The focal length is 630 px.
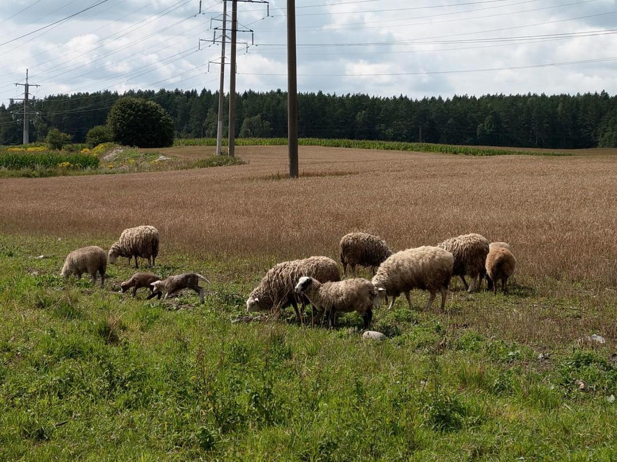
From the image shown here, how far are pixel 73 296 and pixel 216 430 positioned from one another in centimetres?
572

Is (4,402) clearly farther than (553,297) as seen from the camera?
No

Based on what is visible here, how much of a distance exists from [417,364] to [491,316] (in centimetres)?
321

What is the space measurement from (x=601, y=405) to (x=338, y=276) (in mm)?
5335

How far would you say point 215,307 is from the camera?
35.5ft

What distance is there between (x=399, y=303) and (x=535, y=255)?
4487mm

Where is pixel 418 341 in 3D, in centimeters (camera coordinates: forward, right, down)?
(892, 154, 155)

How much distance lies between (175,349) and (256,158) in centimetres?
6443

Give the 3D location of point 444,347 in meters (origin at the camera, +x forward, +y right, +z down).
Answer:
(8.68, 1.85, 1.59)

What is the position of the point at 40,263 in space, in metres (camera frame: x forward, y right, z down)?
(15.64, -6.69, 0.82)

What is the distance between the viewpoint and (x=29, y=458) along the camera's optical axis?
5.44 metres

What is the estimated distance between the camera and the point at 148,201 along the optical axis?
1204 inches

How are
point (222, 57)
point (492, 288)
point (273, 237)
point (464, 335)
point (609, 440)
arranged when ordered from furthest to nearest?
1. point (222, 57)
2. point (273, 237)
3. point (492, 288)
4. point (464, 335)
5. point (609, 440)

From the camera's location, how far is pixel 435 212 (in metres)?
22.1

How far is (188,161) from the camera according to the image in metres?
65.5

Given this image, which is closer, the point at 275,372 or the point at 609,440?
the point at 609,440

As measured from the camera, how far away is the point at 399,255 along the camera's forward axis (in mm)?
11512

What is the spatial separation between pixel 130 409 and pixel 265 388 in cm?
142

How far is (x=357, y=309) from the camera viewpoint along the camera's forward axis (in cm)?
966

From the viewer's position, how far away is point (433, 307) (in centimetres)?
1131

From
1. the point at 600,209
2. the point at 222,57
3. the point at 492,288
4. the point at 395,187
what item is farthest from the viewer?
the point at 222,57

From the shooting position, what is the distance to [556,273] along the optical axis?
13.5 m

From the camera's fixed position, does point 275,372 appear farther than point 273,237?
No
